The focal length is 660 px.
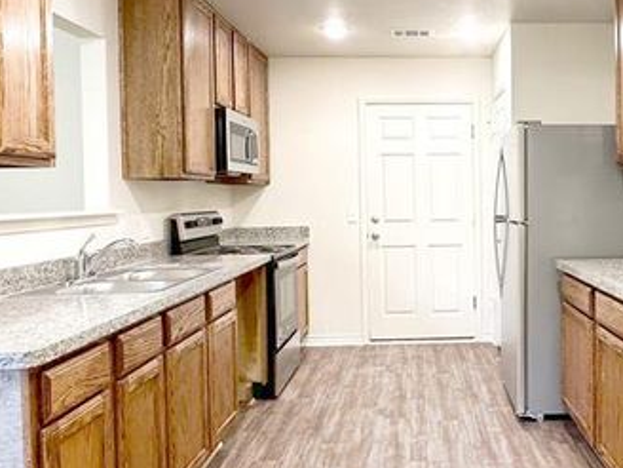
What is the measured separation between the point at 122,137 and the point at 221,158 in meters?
0.64

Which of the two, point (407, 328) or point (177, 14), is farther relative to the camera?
point (407, 328)

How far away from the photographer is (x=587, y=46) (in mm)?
4037

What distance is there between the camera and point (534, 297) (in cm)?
346

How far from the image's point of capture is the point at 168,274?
10.5 feet

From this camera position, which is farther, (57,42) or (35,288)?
(57,42)

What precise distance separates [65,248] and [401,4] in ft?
7.20

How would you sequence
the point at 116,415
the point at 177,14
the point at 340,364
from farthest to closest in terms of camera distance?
the point at 340,364 > the point at 177,14 > the point at 116,415

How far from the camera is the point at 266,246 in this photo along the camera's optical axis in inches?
203

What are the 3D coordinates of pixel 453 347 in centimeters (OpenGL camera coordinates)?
(117, -91, -525)

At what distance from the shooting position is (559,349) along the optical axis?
344cm

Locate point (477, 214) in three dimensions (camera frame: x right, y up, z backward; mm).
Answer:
(1395, 167, -5307)

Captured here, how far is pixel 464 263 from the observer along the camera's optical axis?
5.37 m

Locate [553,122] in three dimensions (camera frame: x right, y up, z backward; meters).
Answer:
(1.60, 0.73, -4.09)

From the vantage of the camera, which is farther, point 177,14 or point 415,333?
point 415,333

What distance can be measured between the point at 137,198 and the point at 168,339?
4.63 feet

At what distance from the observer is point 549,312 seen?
3449mm

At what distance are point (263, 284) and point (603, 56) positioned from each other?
264 centimetres

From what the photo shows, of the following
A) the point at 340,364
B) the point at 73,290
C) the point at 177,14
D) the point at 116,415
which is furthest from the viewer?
the point at 340,364

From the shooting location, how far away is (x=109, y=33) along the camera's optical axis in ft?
11.6

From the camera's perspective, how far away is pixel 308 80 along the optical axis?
216 inches

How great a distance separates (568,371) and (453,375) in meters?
1.29

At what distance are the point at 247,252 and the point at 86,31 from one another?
5.56 ft
